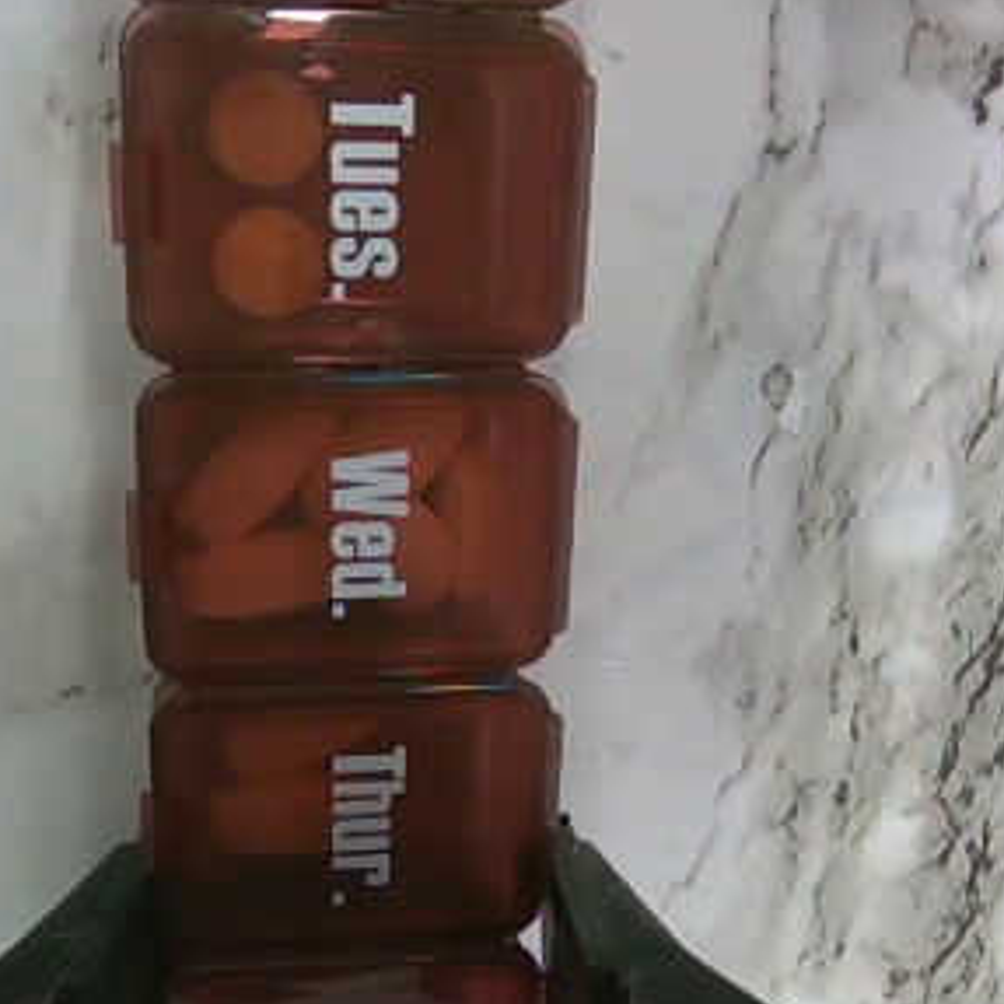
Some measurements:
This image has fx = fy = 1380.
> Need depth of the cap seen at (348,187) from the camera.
4.4in
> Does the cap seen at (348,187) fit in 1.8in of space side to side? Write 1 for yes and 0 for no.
1
